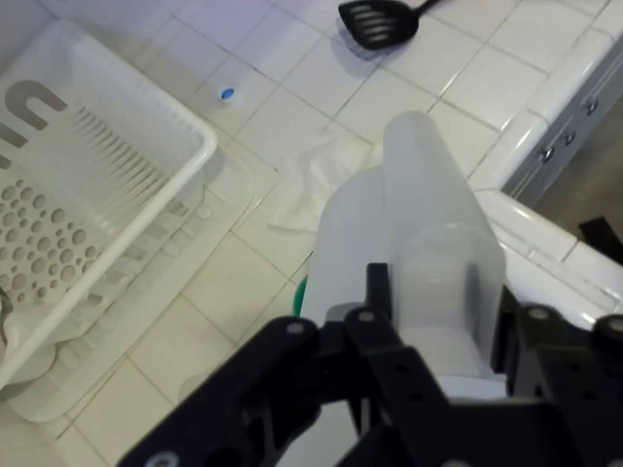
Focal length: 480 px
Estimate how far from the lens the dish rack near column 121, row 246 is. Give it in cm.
About 57.2 cm.
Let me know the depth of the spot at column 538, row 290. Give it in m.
About 0.558 m.
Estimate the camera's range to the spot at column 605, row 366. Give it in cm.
About 11.1 cm.
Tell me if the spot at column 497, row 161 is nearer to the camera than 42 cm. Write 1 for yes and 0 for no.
0
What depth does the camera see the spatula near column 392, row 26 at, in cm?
About 69.8 cm.
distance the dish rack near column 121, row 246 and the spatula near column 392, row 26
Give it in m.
About 0.483 m.
